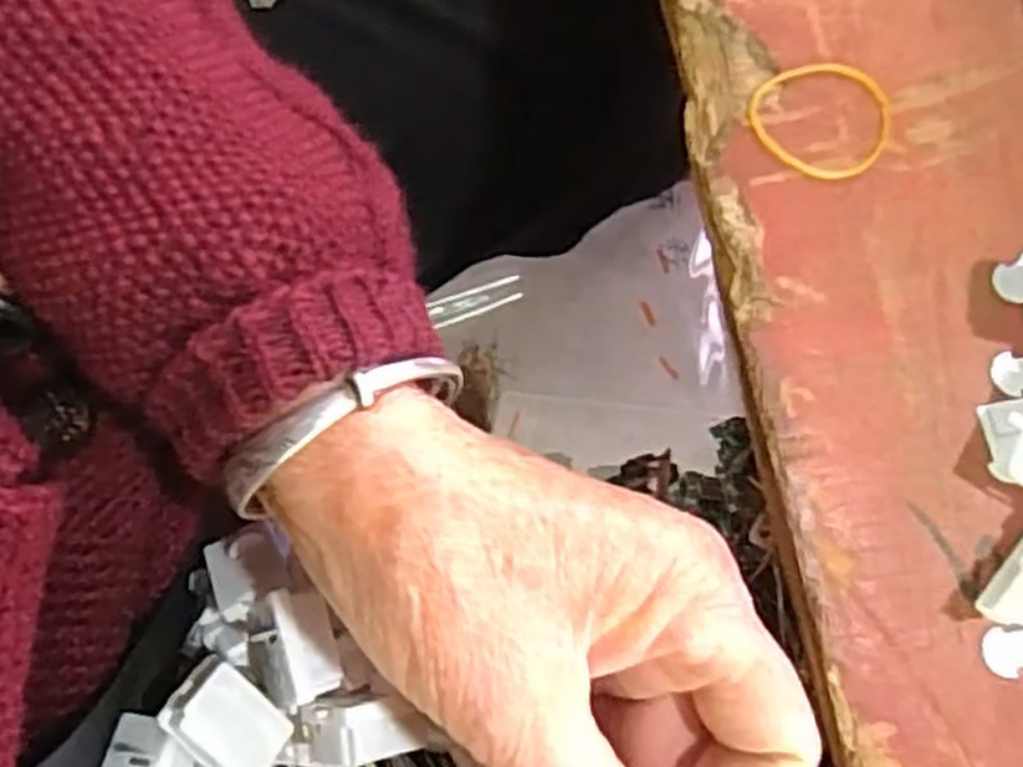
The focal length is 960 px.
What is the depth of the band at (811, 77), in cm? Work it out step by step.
Opposite edges: (743, 121), (893, 121)
Physical size ≈ 3.5 cm
Apparent size = 893 − 743 = 150 px
Depth = focal length × physical size / apparent size = 960 × 3.5 / 150 = 22.4 cm
